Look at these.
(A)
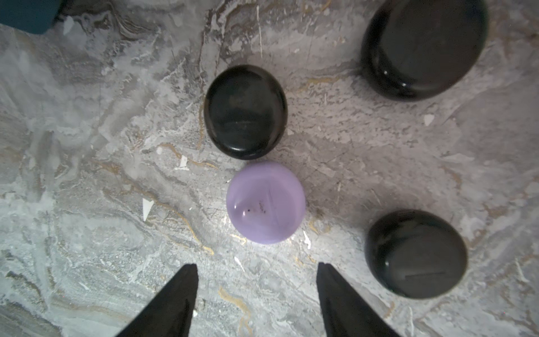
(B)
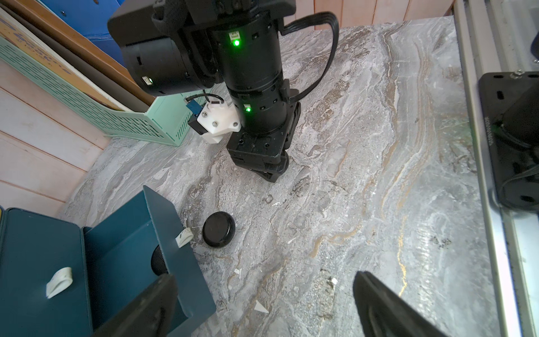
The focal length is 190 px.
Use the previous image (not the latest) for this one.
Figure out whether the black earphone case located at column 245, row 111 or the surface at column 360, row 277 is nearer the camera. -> The black earphone case located at column 245, row 111.
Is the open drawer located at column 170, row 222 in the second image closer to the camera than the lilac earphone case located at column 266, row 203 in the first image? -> No.
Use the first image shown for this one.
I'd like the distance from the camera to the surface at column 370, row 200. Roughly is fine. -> 12 centimeters.
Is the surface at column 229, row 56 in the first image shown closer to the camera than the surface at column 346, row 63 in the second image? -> Yes.
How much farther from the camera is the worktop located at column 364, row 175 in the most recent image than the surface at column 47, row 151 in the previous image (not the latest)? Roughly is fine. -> 11 centimeters.
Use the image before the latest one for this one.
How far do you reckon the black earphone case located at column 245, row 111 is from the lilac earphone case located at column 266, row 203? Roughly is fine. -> 5 centimeters.
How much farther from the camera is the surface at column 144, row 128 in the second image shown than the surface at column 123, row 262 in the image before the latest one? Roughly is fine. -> 21 centimeters.
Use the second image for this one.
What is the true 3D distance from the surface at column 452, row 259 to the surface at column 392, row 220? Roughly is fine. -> 6 centimeters.
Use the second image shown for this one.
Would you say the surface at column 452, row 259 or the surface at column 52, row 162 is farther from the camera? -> The surface at column 52, row 162.
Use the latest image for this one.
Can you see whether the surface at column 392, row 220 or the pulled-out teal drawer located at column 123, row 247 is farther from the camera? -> The pulled-out teal drawer located at column 123, row 247.
